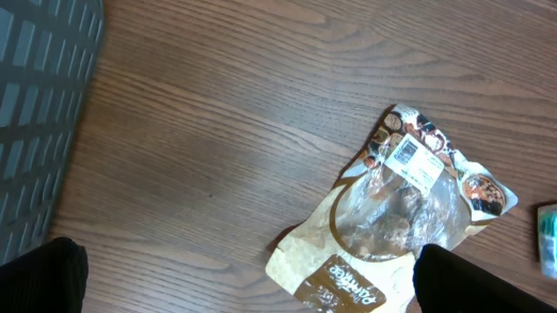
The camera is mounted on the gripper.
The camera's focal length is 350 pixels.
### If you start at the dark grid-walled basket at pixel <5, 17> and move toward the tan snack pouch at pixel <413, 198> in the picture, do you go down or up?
Down

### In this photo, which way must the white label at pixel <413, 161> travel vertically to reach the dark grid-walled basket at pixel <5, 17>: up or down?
Up

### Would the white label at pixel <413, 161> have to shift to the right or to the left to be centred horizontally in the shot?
Left

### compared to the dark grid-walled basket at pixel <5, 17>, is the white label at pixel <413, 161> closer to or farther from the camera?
Farther

